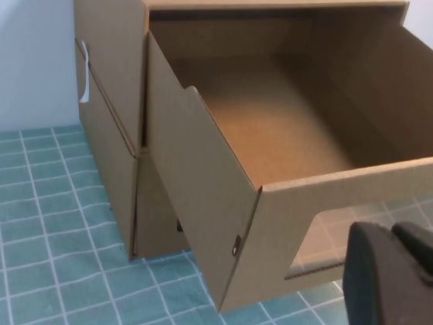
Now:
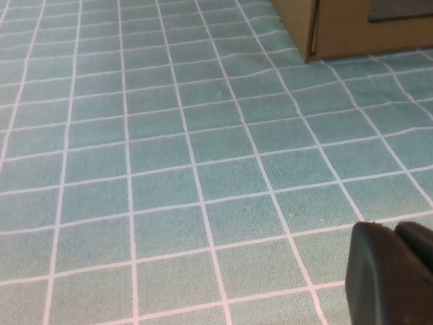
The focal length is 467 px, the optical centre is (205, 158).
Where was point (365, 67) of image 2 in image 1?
[177, 266]
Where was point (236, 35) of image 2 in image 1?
[69, 228]
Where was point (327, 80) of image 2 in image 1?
[146, 284]
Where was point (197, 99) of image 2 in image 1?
[28, 315]
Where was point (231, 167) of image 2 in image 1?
out of view
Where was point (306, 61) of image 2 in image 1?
[130, 260]
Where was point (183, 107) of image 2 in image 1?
out of view
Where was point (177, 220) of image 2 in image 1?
out of view
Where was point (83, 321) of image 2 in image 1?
out of view
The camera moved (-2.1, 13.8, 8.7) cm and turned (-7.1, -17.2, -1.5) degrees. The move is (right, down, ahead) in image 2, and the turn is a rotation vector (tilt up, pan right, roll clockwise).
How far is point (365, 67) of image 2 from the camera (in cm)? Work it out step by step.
Same point in image 1: (177, 266)
Lens distortion: small
Without the rotation = (177, 266) rotated by (7.1, 17.2, 1.5) degrees = (317, 209)
Shift in y = 209 - 67 = 142 px
Pixels from centre = 209 - 158 = 51 px
Depth = (focal length * move down - pixels from centre * move ahead) / shift = (467 * 13.8 - 51 * 8.7) / 142 = (6444.6 - 443.7) / 142 = 6000.9 / 142 = 42.3 cm
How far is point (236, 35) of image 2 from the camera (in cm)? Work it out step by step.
Same point in image 1: (69, 228)
Lens distortion: small
Without the rotation = (69, 228) rotated by (7.1, 17.2, 1.5) degrees = (213, 166)
Shift in y = 166 - 35 = 131 px
Pixels from centre = 166 - 158 = 8 px
Depth = (focal length * move down - pixels from centre * move ahead) / shift = (467 * 13.8 - 8 * 8.7) / 131 = (6444.6 - 69.6) / 131 = 6375 / 131 = 48.7 cm
